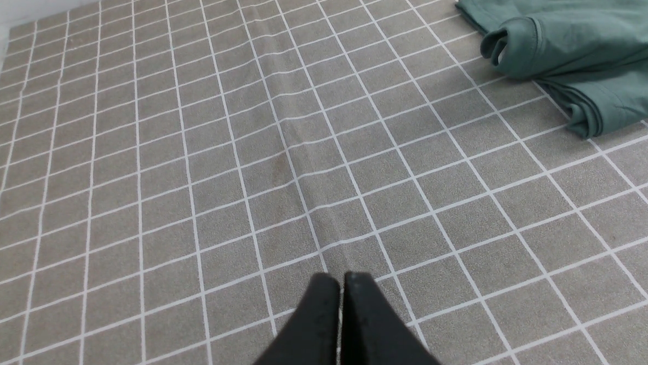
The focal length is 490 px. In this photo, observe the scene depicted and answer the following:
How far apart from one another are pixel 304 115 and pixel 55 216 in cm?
23.7

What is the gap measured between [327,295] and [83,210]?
397 millimetres

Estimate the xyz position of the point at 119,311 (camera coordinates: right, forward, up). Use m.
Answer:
(-0.151, 0.370, -0.096)

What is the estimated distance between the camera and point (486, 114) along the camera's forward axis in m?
0.43

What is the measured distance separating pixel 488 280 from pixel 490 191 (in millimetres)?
76

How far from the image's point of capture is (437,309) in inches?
12.99

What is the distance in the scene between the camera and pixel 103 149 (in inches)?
18.93

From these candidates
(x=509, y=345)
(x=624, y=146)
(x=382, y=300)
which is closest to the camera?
(x=382, y=300)

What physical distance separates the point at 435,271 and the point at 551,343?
84mm

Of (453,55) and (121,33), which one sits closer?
(453,55)

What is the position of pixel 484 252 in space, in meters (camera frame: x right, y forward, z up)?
(0.114, 0.350, -0.050)

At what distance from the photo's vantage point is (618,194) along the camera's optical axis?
1.184 feet

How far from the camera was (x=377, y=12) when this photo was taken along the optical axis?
0.54 meters

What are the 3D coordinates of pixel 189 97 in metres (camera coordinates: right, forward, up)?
(-0.137, 0.508, 0.087)

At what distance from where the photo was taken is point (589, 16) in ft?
1.35

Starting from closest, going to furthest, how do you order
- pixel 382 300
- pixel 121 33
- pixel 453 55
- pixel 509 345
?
pixel 382 300 < pixel 509 345 < pixel 453 55 < pixel 121 33

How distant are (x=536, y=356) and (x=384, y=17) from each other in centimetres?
37.5

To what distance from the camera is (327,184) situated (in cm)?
40.9

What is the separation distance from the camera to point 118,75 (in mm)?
550

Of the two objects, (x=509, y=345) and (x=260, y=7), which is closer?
(x=509, y=345)

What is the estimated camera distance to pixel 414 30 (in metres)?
0.52

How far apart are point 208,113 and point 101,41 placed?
0.687 ft
